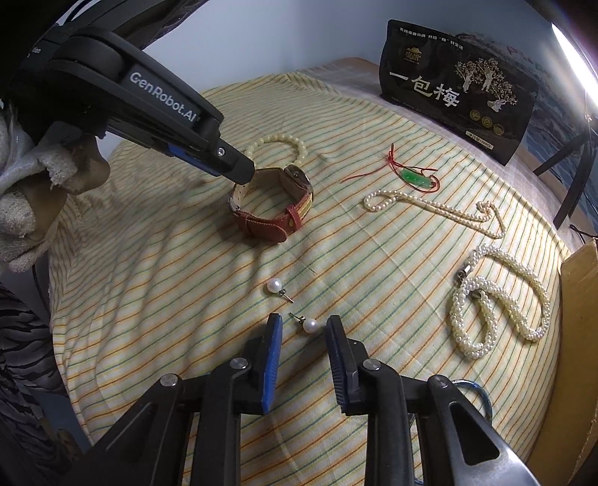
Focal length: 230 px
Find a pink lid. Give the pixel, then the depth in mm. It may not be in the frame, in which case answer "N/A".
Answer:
N/A
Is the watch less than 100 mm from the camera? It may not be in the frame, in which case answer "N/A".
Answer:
no
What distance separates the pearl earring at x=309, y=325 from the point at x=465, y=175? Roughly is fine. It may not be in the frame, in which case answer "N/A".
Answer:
I get 221 mm.
